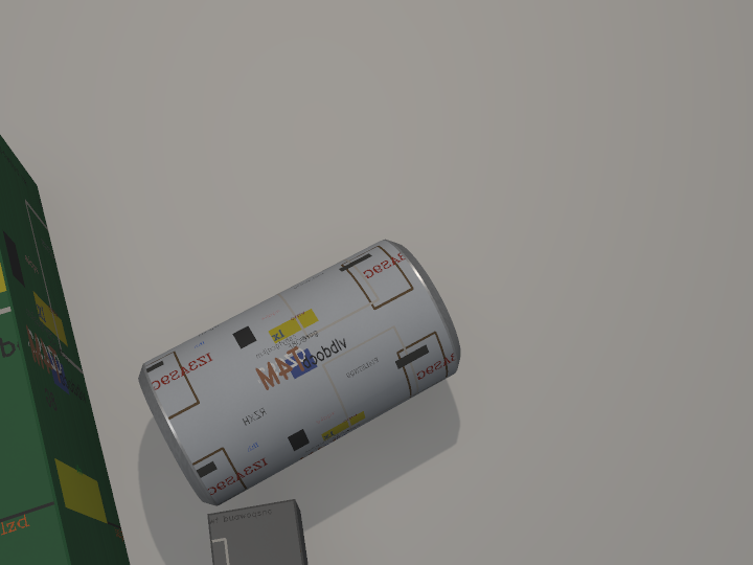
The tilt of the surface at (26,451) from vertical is 90°.
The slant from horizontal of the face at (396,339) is 27°.
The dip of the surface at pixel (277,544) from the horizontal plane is 0°.
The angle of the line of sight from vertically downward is 20°.
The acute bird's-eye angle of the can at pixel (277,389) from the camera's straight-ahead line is 56°.
